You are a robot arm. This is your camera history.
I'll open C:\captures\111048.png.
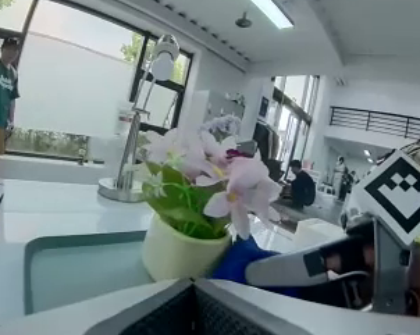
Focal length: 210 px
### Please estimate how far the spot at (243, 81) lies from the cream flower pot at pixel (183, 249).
~14.6 ft.

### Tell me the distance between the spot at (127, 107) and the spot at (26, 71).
~4.8 ft.

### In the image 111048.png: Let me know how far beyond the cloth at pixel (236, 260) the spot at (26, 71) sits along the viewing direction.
~5.8 ft.

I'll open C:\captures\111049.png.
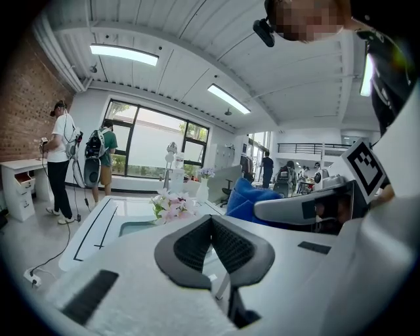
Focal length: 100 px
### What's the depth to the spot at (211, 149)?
~11.5 ft.

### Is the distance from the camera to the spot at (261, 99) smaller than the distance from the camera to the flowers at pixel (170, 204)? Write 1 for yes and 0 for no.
0

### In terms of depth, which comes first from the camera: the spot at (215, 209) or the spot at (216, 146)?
The spot at (215, 209).

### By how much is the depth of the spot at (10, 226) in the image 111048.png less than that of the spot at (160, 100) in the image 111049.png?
7.0 ft.

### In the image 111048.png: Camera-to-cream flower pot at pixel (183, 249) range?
~0.7 ft.

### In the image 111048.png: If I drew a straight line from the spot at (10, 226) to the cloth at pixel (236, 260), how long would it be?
~1.1 ft.

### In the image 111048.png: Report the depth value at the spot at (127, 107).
~8.2 ft.

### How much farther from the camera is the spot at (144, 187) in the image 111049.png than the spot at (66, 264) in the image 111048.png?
7.6 ft.

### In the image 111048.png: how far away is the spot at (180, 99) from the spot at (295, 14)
~7.4 ft.

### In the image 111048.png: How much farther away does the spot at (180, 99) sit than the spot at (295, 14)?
~4.6 ft.

